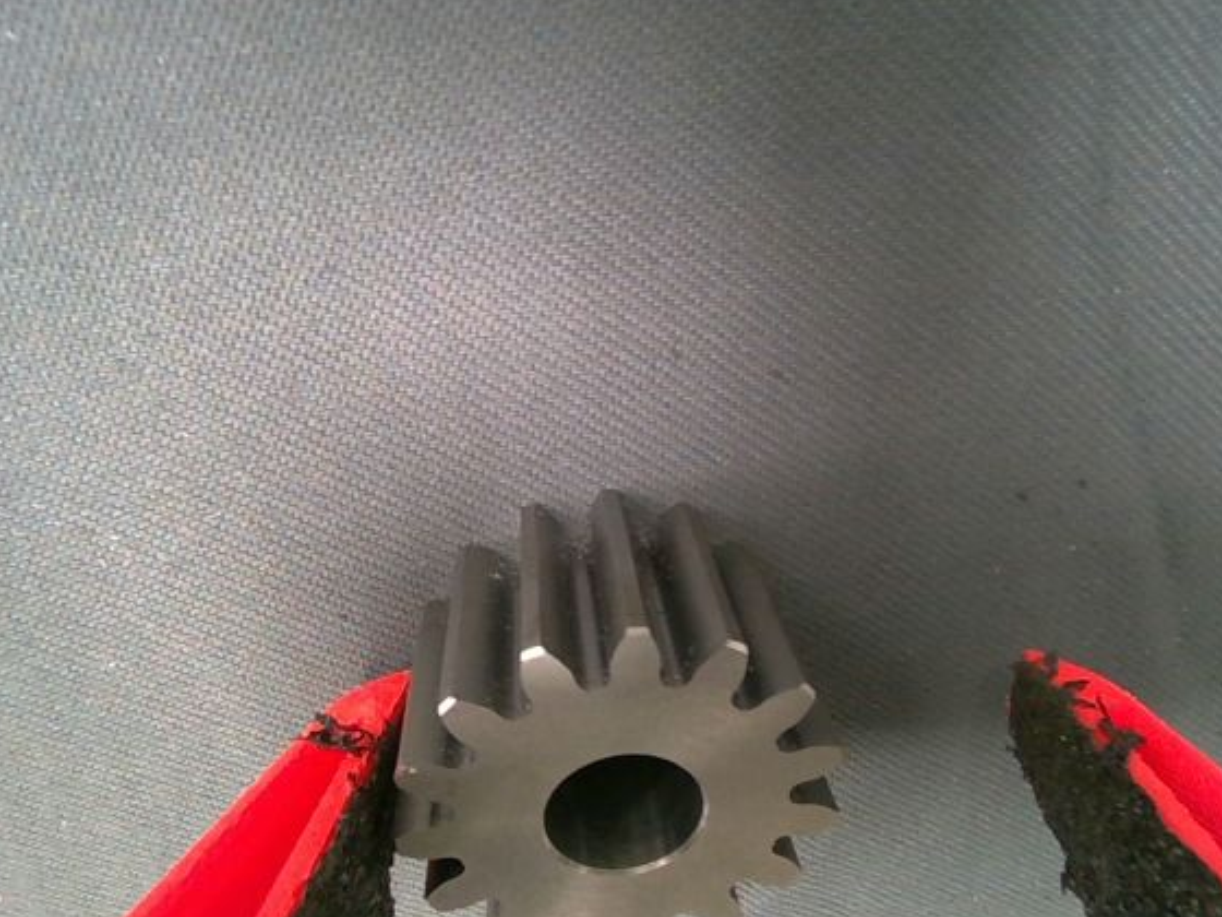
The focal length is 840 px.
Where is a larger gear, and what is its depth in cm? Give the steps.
Location: (592, 819)
Edge pixels: (413, 695), (835, 765)
Span in the image = √((835 - 413)² + (765 - 695)²) = 428 px
True span ≈ 4.1 cm
Depth = focal length × true span / span in the image = 840 × 4.1 / 428 = 8.0 cm
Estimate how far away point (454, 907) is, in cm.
8.0
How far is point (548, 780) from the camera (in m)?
0.075
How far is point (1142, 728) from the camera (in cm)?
7.8
